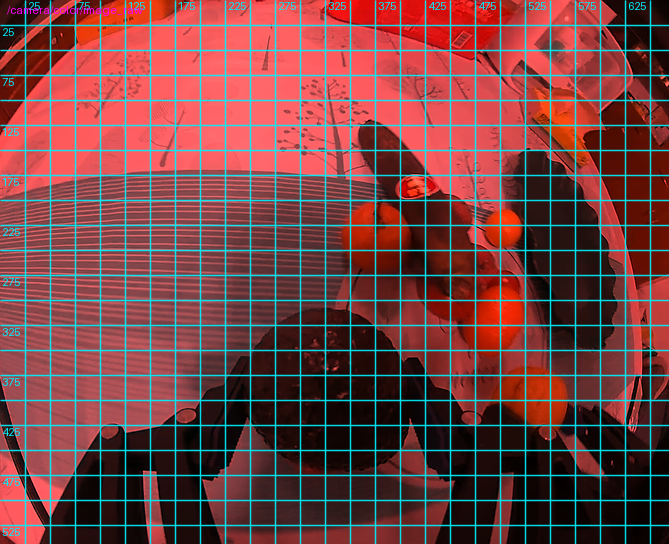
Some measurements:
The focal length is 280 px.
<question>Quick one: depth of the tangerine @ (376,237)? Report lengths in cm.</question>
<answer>14.2</answer>
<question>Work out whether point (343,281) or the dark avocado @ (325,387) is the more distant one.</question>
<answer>point (343,281)</answer>
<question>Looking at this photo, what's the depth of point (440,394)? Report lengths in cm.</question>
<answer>8.4</answer>
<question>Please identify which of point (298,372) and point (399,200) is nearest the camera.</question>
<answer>point (298,372)</answer>
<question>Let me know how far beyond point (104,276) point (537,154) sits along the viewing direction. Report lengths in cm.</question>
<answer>12.3</answer>
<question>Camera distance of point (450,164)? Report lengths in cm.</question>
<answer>22.3</answer>
